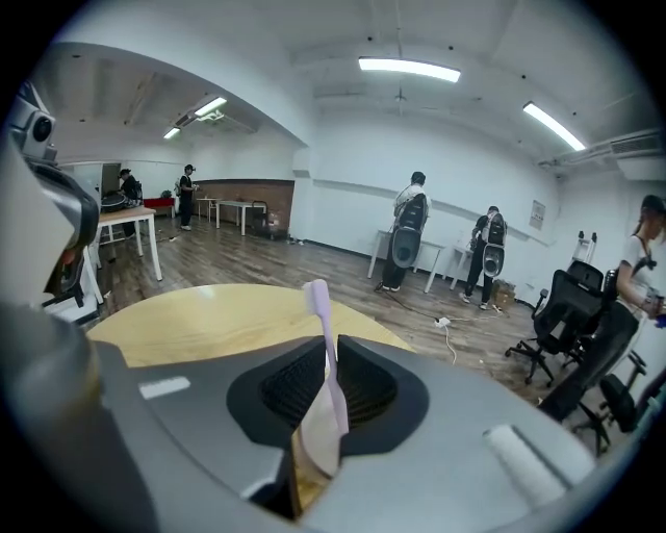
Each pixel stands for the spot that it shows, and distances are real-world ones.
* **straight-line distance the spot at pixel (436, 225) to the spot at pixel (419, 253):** 0.63 m.
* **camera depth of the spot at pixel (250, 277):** 1.75 m.
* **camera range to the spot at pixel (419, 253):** 2.88 m.
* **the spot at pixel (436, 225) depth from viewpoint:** 2.63 m.
